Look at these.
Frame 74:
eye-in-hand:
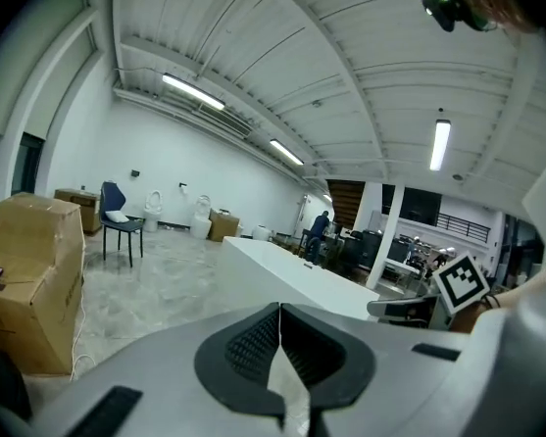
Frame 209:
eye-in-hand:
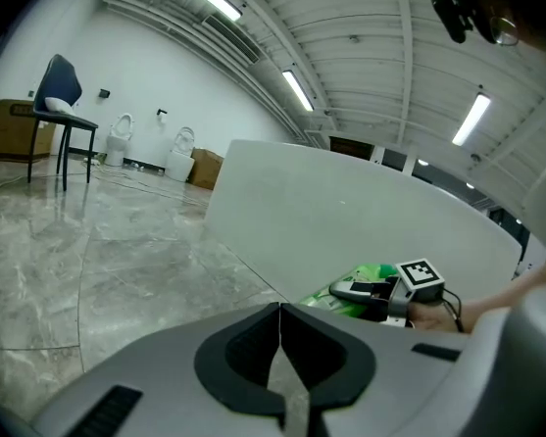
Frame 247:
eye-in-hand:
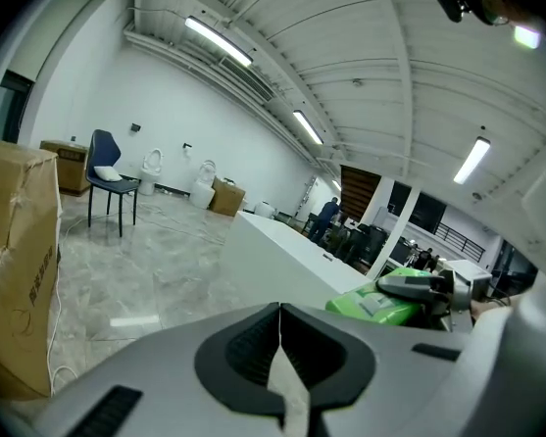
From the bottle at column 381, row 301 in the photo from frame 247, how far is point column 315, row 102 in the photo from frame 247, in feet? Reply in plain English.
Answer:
Measured point to point, the bottle at column 381, row 301 in the photo from frame 247 and point column 315, row 102 in the photo from frame 247 are 11.4 feet apart.
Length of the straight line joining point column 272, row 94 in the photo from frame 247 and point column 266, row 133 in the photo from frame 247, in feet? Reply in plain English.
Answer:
distance from point column 272, row 94 in the photo from frame 247 to point column 266, row 133 in the photo from frame 247 is roughly 4.3 feet
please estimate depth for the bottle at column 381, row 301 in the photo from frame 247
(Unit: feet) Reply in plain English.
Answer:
Along the camera's viewing axis, the bottle at column 381, row 301 in the photo from frame 247 is 0.5 feet out.
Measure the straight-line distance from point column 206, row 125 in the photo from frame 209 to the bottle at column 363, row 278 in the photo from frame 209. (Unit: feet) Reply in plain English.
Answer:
The segment joining point column 206, row 125 in the photo from frame 209 and the bottle at column 363, row 278 in the photo from frame 209 has a length of 12.7 feet.
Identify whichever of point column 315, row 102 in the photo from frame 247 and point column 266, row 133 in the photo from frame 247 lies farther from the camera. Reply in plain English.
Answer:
Comparing how far point column 315, row 102 in the photo from frame 247 and point column 266, row 133 in the photo from frame 247 are from the camera, the farther is point column 266, row 133 in the photo from frame 247.
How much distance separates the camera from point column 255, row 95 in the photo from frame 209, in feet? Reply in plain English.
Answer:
The distance between the camera and point column 255, row 95 in the photo from frame 209 comes out to 10.8 feet.
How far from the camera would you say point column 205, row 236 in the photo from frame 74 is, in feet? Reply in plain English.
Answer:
Point column 205, row 236 in the photo from frame 74 has a depth from the camera of 11.1 feet.
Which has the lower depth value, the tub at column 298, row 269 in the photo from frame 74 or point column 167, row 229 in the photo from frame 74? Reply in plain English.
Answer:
Of the tub at column 298, row 269 in the photo from frame 74 and point column 167, row 229 in the photo from frame 74, nearest the camera position is the tub at column 298, row 269 in the photo from frame 74.
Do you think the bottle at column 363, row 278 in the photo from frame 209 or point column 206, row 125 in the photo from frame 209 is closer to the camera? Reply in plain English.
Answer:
Of the bottle at column 363, row 278 in the photo from frame 209 and point column 206, row 125 in the photo from frame 209, nearest the camera position is the bottle at column 363, row 278 in the photo from frame 209.
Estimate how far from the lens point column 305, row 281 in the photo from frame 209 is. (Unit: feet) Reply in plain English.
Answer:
The estimated depth of point column 305, row 281 in the photo from frame 209 from the camera is 1.7 feet.
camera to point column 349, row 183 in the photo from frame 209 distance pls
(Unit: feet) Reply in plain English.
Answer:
Point column 349, row 183 in the photo from frame 209 has a depth from the camera of 1.5 feet.
